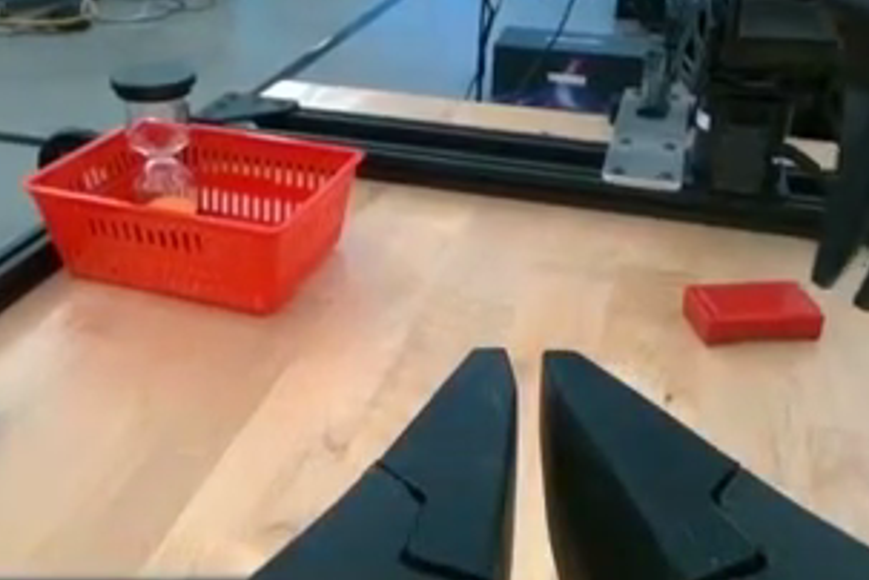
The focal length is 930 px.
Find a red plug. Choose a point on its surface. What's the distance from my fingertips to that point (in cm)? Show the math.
Where the fingertips would meet: at (524, 382), depth ≈ 11.0 cm
Red plug: at (747, 311), depth ≈ 46.7 cm
Forward = object depth − fingertip depth = 46.7 − 11.0 = 35.7 cm
Right of the fingertips ≈ 14.5 cm
Down from the fingertips ≈ 2.7 cm
Distance = √(forward² + right² + down²) = √(35.7² + 14.5² + 2.7²) = 38.6 cm
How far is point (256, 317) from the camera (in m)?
0.476
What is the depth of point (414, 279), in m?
0.516
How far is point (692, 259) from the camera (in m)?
0.544
